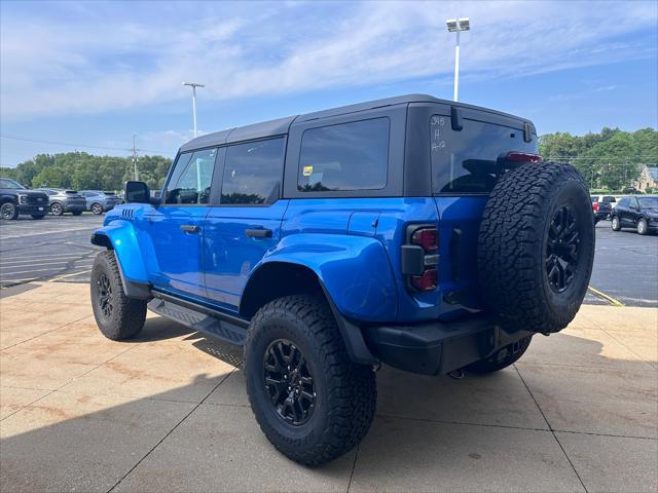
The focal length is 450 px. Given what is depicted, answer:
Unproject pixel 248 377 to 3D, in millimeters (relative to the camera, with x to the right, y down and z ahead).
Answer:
(-510, 828, 2850)

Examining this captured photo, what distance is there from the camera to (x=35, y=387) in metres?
3.61

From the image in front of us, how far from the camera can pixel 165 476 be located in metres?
2.50

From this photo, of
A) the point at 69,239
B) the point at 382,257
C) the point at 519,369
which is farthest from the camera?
the point at 69,239

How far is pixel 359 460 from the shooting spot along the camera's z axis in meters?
2.67

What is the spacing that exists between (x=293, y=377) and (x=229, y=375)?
1.47 meters

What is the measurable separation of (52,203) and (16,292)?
73.9 feet

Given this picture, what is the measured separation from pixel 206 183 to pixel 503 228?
8.02 feet

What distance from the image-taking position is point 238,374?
154 inches

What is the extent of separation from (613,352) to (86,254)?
448 inches

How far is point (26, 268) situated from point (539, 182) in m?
10.1

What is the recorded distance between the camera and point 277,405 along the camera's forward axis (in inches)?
108

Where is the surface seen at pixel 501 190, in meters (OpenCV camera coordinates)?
(0.91, -0.30, 2.40)

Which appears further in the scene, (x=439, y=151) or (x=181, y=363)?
(x=181, y=363)

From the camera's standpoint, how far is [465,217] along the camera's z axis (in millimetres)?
2416

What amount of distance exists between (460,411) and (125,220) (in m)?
3.62

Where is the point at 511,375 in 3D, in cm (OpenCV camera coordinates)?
(160, 113, 396)

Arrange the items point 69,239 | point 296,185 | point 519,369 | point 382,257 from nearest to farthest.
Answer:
point 382,257, point 296,185, point 519,369, point 69,239

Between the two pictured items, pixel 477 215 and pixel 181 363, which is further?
pixel 181 363

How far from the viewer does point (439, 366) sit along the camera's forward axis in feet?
7.34

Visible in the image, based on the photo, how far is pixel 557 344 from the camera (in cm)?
474

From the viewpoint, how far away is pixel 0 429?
9.78ft
